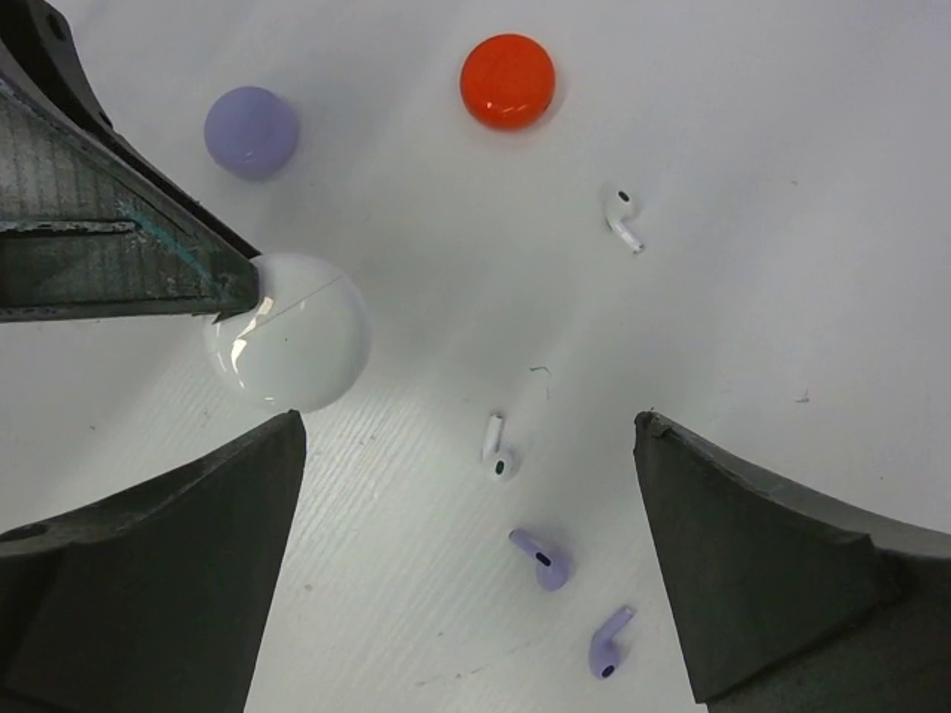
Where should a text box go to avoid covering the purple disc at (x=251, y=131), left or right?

right

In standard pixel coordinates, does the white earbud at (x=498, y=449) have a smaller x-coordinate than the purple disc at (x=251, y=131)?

no

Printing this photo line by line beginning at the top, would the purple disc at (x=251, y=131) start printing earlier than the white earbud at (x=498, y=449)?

yes

